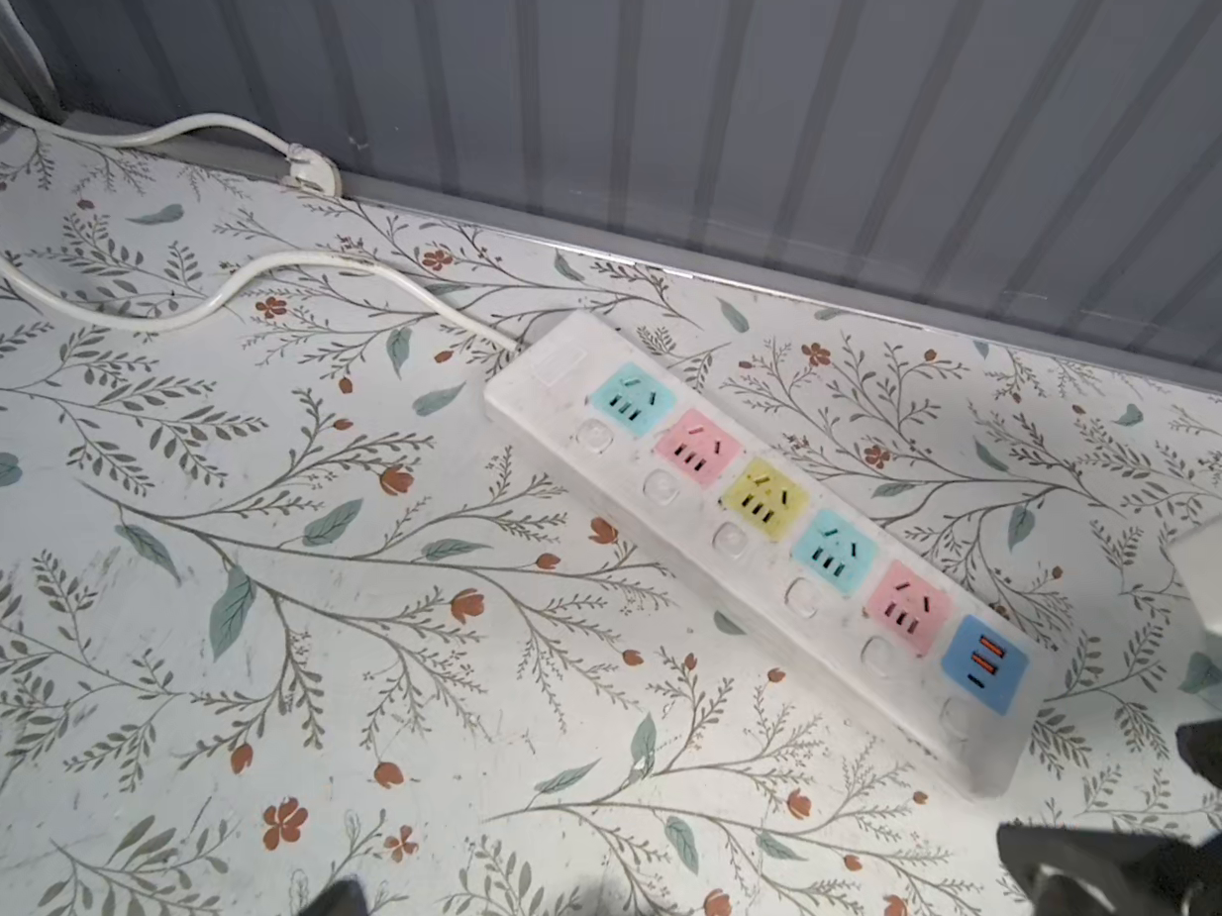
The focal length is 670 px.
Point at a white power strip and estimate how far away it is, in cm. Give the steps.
Pixel: (808, 574)
Endpoints: (516, 359), (1027, 742)
Size in pixels = sqrt((1027 - 516)^2 + (742 - 359)^2) = 639 px
Actual size ≈ 29.7 cm
Depth = focal length * actual size / size in pixels = 670 * 29.7 / 639 = 31.1 cm
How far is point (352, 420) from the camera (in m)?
0.345
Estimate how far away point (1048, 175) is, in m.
0.407
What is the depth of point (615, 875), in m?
0.272
